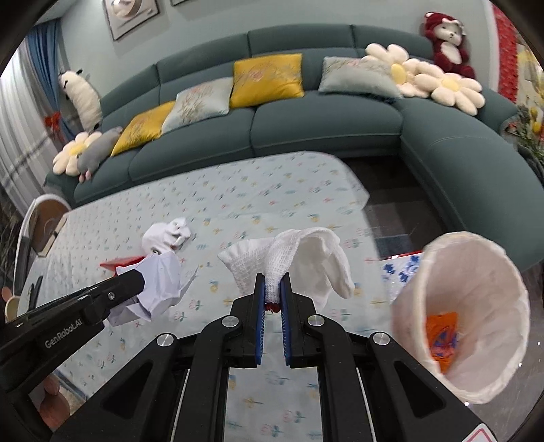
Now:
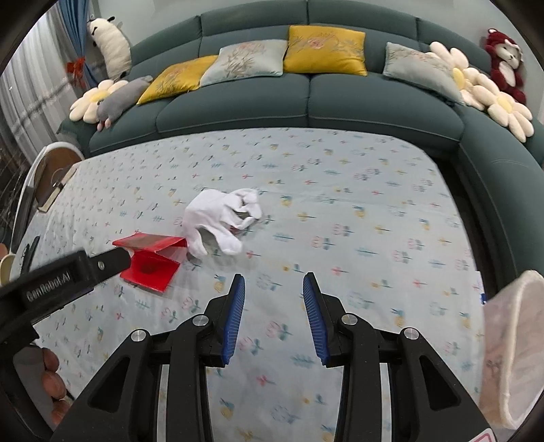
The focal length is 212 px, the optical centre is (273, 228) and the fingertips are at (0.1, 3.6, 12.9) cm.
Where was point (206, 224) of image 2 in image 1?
[155, 245]
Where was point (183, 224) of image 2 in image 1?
[142, 248]
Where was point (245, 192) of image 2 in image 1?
[179, 220]
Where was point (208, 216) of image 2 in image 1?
[156, 240]
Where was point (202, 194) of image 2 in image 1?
[152, 226]
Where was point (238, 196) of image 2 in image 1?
[174, 223]
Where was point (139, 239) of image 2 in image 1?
[117, 261]
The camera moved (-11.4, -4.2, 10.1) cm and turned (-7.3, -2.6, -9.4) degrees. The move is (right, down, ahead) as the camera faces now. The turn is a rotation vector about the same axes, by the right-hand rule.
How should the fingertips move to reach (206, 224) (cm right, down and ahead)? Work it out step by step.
Same point in image 1: (155, 245)
Lens distortion: too large to triangulate
Estimated depth ≈ 24.2 cm
Right of the camera ≈ -8.0 cm
Down from the camera ≈ -0.6 cm
Offset = (right, down, depth) − fingertips = (-8.0, -0.6, 24.2) − (0.1, 3.6, 12.9) = (-8.1, -4.2, 11.3) cm
Between the fingers? no
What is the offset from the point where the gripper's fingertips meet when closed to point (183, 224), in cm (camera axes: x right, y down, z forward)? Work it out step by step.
Same point in image 1: (142, 248)
Lens distortion: too large to triangulate
Estimated depth ≈ 24.7 cm
Right of the camera ≈ -11.2 cm
Down from the camera ≈ -0.5 cm
Offset = (right, down, depth) − fingertips = (-11.2, -0.5, 24.7) − (0.1, 3.6, 12.9) = (-11.3, -4.1, 11.8) cm
Between the fingers? no
